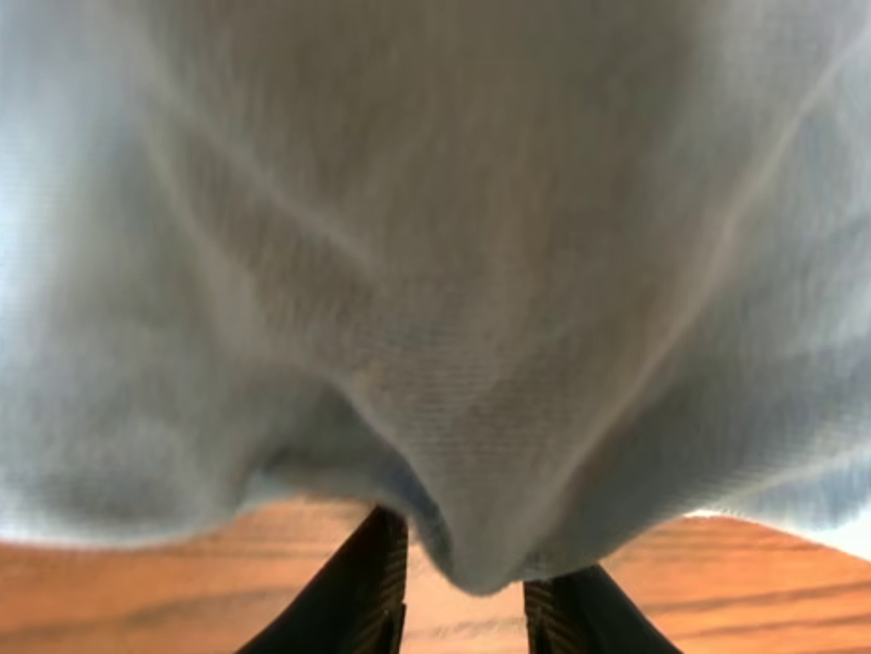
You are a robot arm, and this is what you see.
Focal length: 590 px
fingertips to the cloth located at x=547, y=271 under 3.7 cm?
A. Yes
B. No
B
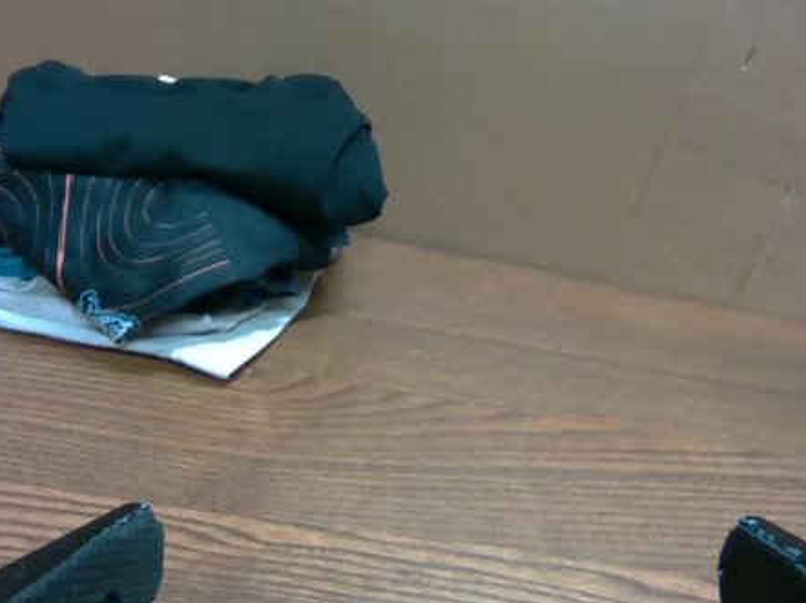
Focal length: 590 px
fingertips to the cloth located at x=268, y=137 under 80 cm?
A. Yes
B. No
A
